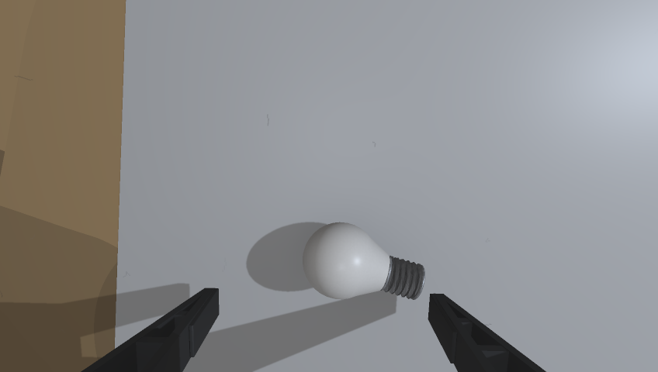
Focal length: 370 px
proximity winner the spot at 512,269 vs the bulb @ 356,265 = bulb @ 356,265
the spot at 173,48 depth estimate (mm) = 138
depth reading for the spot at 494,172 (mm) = 147
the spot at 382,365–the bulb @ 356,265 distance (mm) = 64
